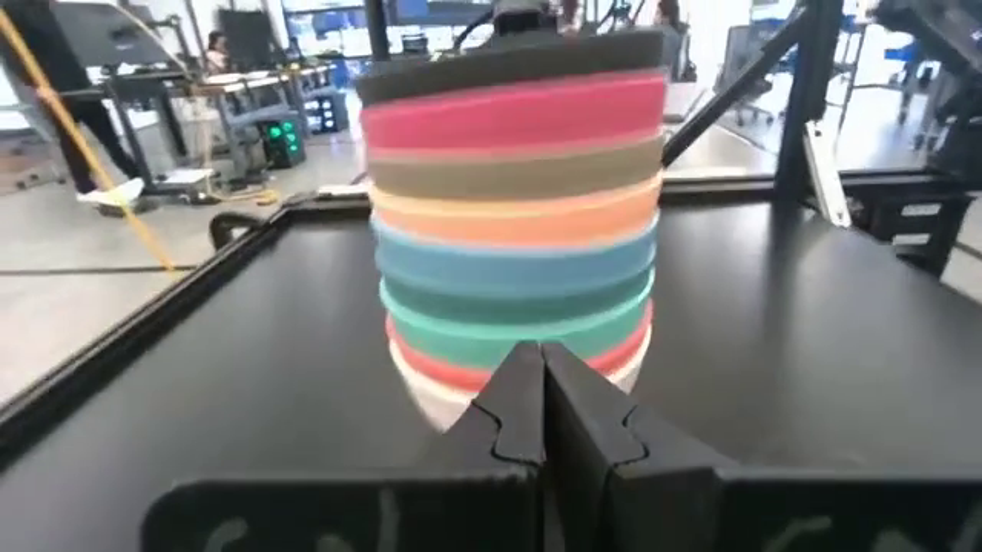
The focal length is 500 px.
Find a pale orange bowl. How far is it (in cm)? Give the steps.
Position in the image: (599, 216)
Opposite edges: (385, 222), (655, 208)
Apparent size = √((655 - 385)² + (222 - 208)²) = 270 px
Real size ≈ 12.1 cm
Distance from the camera = focal length × real size / apparent size = 500 × 12.1 / 270 = 22.4 cm
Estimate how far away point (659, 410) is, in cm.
32.4
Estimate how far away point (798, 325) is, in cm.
39.9
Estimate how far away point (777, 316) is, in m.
0.41
